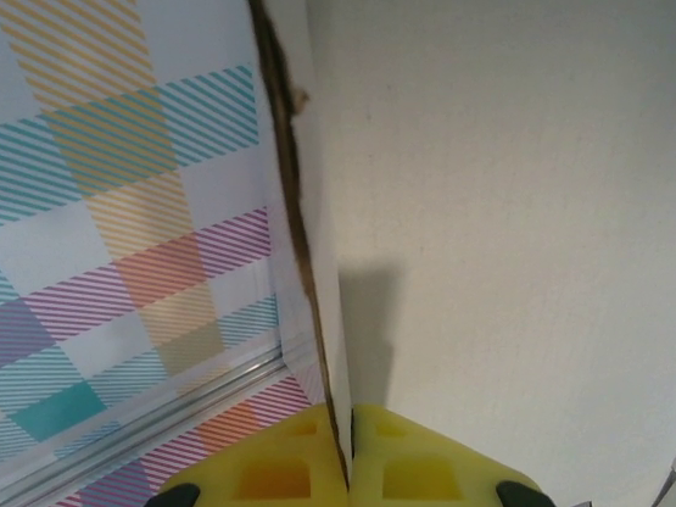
So how far is the plaid wall at (101, 200) from the point at (28, 84)? Reply in plain English. Looks like 4.7in.
What distance separates the point at (26, 162) from the point at (195, 45)? Reply in plain English. Best guess: 6.4in.
Need depth of the point at (93, 180) from the camera. Reply in plain English. About 16.4in from the camera.
Given the plaid wall at (101, 200) and the point at (28, 84), return the one farther from the camera. Reply in plain English. The plaid wall at (101, 200) is further away.
